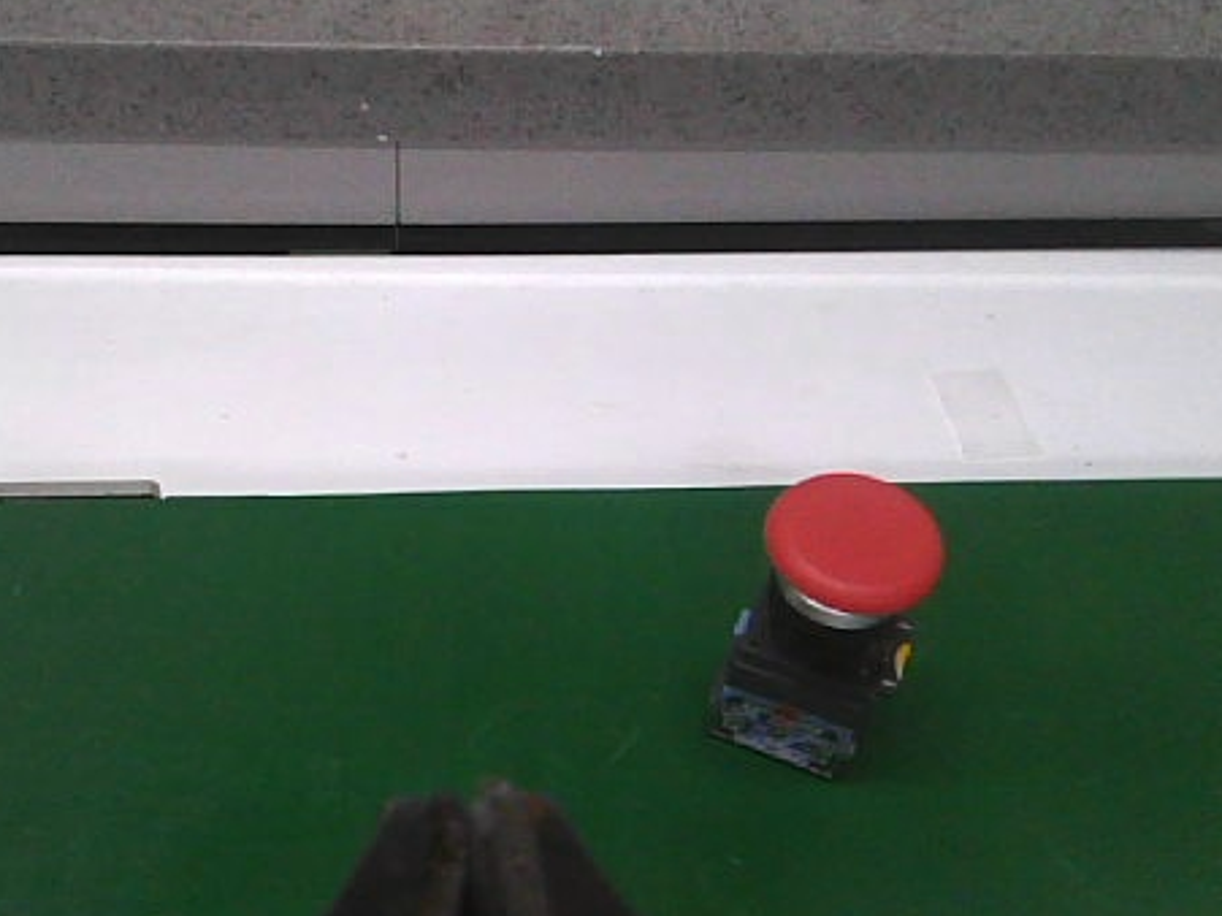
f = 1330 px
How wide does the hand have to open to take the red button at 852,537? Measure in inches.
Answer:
1.5 inches.
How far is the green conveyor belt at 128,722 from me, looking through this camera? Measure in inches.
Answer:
13.3 inches.
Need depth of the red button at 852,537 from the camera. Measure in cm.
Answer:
29.7 centimetres.
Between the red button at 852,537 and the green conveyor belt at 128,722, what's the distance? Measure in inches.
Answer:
7.2 inches.
